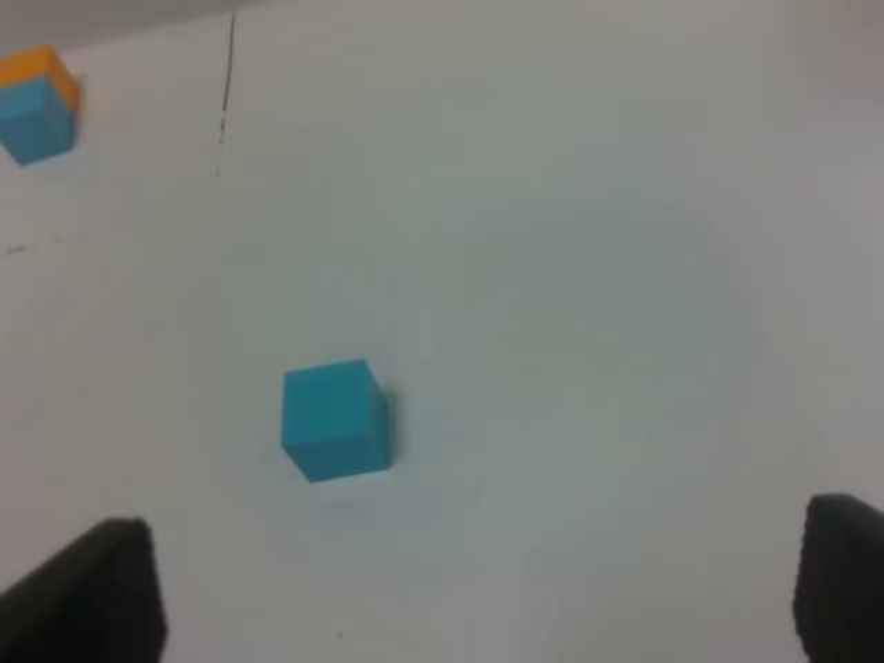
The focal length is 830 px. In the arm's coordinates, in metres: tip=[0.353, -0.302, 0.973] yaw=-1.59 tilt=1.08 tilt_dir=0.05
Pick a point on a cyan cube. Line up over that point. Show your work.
Cyan cube: at (334, 419)
Where the gripper would land: below the image
Error right in the image: about -0.080 m
Error up in the image: about 0.164 m
Image right, in the arm's axes = (cos(yaw), sin(yaw)) = (cos(-1.59), sin(-1.59)) = (-0.019, -1.000)
Image up, in the arm's axes = (-sin(yaw), cos(yaw)) = (1.000, -0.019)
Move = error right * image right + error up * image up = -0.080 * (-0.019, -1.000) + 0.164 * (1.000, -0.019) = (0.166, 0.077) m
New position = tip + move = (0.353, -0.302) + (0.166, 0.077) = (0.519, -0.225) m
Length of the move = sqrt(0.166^2 + 0.077^2) = 0.183 m
Already lined up (within 0.02 m)? 0.183 >= 0.02, so no
